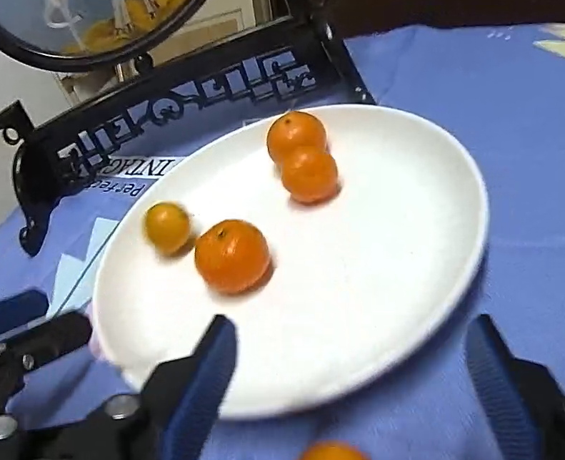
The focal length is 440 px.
Looking through the camera, the white plate located at (421, 197) is about 267 mm away.
The distance of the white plate located at (421, 197) from the surface at (407, 340) is about 120 mm.
Seen from the camera, the surface at (98, 375) lies at a depth of 269 mm.
The camera depth at the surface at (407, 340) is 174 mm.
Judging by eye, the surface at (399, 46) is 460 mm from the camera.
